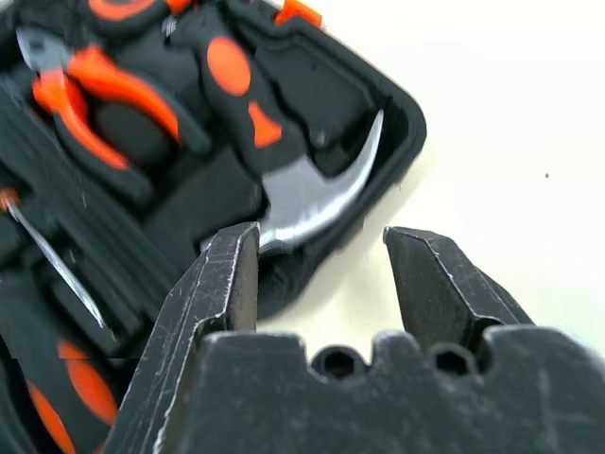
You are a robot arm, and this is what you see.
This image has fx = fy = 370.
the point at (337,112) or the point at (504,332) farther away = point at (337,112)
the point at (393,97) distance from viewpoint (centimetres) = 16.6
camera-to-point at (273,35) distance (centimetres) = 18.4
